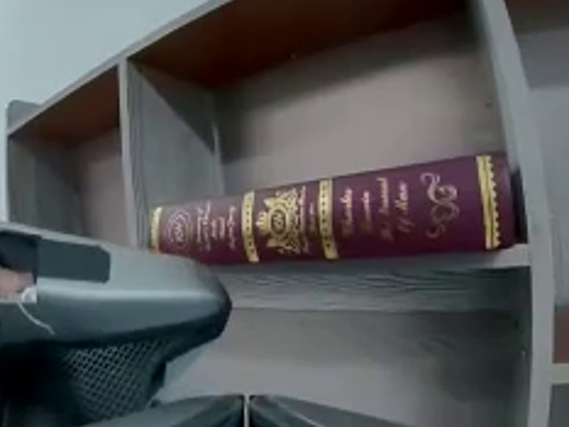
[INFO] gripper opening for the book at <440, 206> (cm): 4.0
